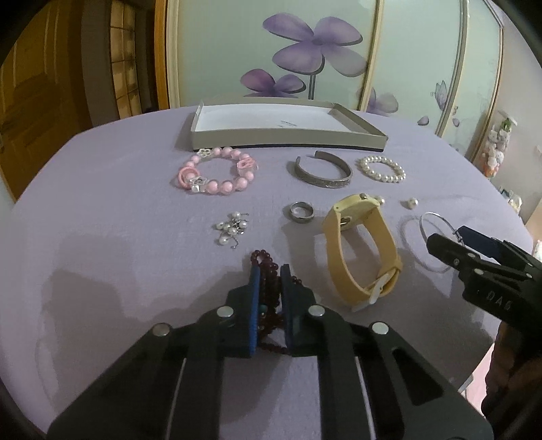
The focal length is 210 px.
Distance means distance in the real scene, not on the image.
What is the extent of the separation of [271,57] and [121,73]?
245.2 cm

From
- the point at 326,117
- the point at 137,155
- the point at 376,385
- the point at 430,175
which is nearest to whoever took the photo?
the point at 376,385

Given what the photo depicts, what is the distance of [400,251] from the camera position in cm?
15.2

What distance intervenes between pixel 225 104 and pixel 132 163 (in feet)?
0.75

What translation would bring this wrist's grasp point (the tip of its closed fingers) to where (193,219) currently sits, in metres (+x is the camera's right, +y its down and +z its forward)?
(-0.062, -0.036, 0.029)

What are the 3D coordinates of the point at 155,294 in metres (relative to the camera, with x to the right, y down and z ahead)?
(-0.073, 0.047, 0.112)

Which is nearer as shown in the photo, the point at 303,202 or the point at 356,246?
the point at 356,246

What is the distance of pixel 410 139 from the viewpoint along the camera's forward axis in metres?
0.40

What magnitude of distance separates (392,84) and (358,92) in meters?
0.24

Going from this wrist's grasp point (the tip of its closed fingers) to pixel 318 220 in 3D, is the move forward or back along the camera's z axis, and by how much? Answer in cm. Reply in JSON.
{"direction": "forward", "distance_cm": 4.0}

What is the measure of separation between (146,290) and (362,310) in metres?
0.14

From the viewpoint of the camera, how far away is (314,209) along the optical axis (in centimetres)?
18.0

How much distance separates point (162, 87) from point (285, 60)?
0.47 metres

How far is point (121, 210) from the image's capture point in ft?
0.52

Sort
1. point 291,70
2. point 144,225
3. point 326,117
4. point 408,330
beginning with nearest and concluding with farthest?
point 408,330, point 144,225, point 326,117, point 291,70

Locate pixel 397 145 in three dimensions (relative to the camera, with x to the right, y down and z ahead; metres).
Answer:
(0.251, -0.150, 0.338)

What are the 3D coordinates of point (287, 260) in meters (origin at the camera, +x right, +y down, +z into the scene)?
(0.011, 0.027, 0.141)

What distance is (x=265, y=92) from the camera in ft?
2.31

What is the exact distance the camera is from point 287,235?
0.16 meters

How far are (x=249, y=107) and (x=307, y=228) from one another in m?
0.32

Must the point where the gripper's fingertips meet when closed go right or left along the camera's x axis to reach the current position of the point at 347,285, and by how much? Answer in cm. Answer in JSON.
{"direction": "right", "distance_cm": 4.5}

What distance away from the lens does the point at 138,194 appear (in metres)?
0.18

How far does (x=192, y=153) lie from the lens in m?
0.24

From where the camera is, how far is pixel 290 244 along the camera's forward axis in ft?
0.49

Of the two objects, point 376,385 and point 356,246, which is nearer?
point 376,385

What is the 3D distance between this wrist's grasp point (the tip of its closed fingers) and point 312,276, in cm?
2.8

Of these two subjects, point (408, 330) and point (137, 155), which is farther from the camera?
point (137, 155)
